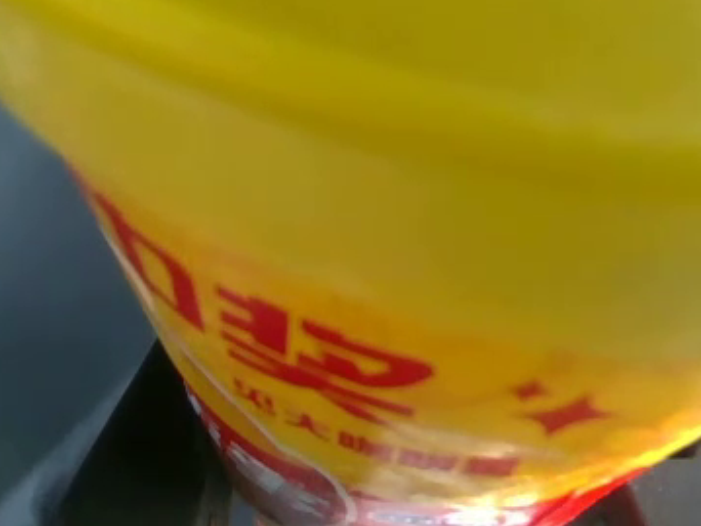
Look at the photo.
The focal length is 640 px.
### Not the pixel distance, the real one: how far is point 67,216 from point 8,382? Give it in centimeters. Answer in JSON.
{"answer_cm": 8.3}

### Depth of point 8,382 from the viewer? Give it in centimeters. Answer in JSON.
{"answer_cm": 26.3}

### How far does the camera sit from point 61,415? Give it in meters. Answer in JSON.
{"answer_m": 0.259}

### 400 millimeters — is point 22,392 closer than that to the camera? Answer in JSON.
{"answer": true}

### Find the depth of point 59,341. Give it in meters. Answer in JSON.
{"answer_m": 0.274}

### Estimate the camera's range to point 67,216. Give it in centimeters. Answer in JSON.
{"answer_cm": 30.3}

